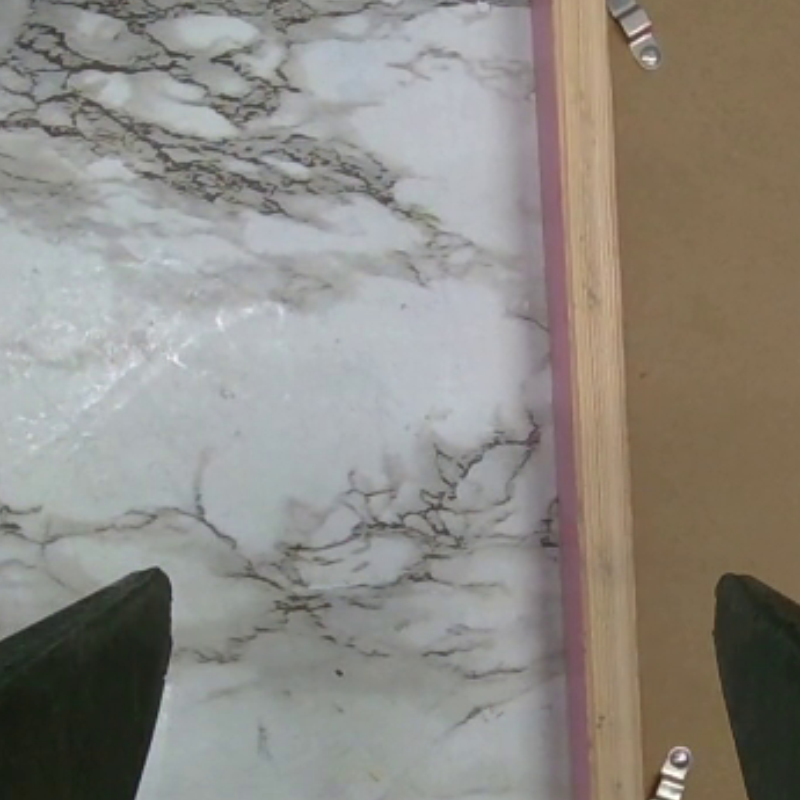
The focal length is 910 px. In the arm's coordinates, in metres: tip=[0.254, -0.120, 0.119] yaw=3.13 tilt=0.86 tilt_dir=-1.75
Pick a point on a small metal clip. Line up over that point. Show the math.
Small metal clip: pixel (668, 791)
Where the gripper would land: (382, 537)
Gap right in the picture ~ 0.084 m
Gap up in the picture ~ -0.077 m
Picture right, in the arm's axes = (cos(yaw), sin(yaw)) = (cos(3.13), sin(3.13)) = (-1.000, 0.012)
Picture up, in the arm's axes = (-sin(yaw), cos(yaw)) = (-0.012, -1.000)
Move = gap right * picture right + gap up * picture up = 0.084 * (-1.000, 0.012) + (-0.077) * (-0.012, -1.000) = (-0.083, 0.078) m
Target = tip + move = (0.254, -0.120) + (-0.083, 0.078) = (0.171, -0.042) m
Distance to move = sqrt((-0.083)**2 + 0.078**2) = 0.114 m
Lined up to begin with (within 0.02 m)? 0.114 >= 0.02, so no
